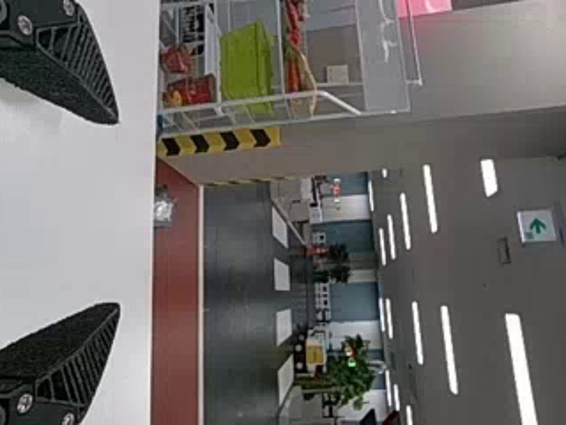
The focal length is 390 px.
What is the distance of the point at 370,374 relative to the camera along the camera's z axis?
8646 millimetres

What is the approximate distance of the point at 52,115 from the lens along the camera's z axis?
0.404 meters

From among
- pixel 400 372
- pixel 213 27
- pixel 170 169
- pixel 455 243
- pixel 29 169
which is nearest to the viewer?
pixel 29 169

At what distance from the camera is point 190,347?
9.024 ft

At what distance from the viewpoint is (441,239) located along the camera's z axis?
235.65 inches

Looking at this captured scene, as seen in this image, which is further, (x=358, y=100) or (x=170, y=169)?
(x=170, y=169)

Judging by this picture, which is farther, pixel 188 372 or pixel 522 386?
pixel 522 386

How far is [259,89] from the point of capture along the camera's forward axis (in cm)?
157.8

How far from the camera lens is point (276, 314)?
6735 millimetres

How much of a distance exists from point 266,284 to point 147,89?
5483 millimetres

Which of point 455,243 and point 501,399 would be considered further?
point 455,243

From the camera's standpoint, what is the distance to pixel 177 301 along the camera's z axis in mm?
2591

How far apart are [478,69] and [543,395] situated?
273.2 centimetres

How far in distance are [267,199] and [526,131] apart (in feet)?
15.130

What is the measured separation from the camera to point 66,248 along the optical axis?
41.0 cm

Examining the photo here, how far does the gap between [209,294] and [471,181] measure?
3284 millimetres

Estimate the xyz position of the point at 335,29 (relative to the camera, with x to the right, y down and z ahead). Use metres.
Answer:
(0.319, -1.129, 2.364)

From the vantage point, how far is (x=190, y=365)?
107.44 inches

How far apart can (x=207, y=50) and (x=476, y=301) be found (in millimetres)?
4228

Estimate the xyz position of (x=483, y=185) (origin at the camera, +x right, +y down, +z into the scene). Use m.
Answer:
(2.159, -0.297, 4.198)

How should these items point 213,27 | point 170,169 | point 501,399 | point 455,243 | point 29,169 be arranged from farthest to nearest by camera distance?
1. point 455,243
2. point 501,399
3. point 170,169
4. point 213,27
5. point 29,169

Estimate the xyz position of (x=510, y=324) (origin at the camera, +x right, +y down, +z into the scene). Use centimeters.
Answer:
(214.1, 106.0, 368.0)

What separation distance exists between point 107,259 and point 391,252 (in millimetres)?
9572
